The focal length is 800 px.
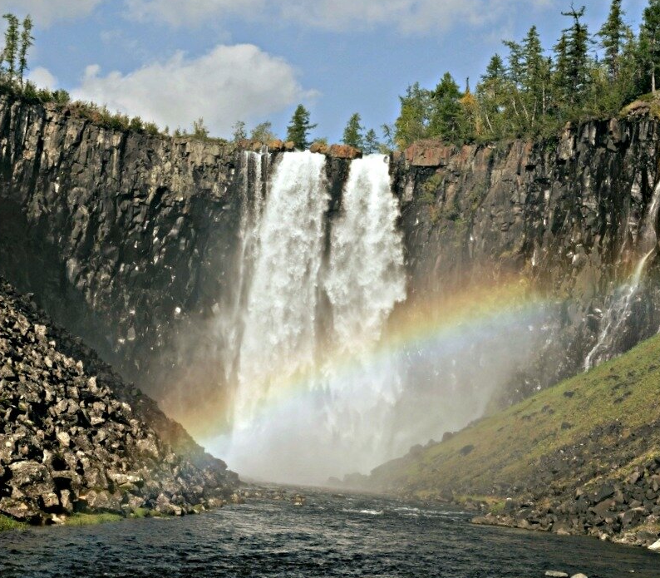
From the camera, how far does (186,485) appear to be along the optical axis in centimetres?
4413

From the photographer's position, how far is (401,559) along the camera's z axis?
1214 inches

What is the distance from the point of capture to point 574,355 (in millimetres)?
74328

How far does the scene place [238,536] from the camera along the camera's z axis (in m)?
34.3

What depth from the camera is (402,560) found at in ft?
99.9

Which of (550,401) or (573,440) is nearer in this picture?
(573,440)

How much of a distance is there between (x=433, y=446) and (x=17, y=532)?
48.8m

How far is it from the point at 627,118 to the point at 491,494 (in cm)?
3832

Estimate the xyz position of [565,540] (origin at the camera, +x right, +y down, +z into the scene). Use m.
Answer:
(10.98, 11.69, 37.42)

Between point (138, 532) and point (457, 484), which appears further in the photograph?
point (457, 484)

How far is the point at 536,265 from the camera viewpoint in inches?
3136

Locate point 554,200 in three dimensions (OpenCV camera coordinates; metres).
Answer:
(22.10, -8.74, 78.20)

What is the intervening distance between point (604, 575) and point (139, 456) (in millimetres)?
24554

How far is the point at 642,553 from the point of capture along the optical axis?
1307 inches

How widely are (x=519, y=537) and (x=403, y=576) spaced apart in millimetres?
13150

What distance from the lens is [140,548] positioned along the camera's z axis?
29433 millimetres

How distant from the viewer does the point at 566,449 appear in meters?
54.2

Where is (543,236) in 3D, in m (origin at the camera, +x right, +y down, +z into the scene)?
(21.21, -5.21, 79.22)

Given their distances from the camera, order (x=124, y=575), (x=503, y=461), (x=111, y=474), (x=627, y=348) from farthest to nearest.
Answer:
(x=627, y=348)
(x=503, y=461)
(x=111, y=474)
(x=124, y=575)

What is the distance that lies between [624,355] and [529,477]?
1654 centimetres

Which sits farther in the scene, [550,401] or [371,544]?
[550,401]

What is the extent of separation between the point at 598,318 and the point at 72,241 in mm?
51127

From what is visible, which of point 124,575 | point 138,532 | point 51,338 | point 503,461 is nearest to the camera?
point 124,575
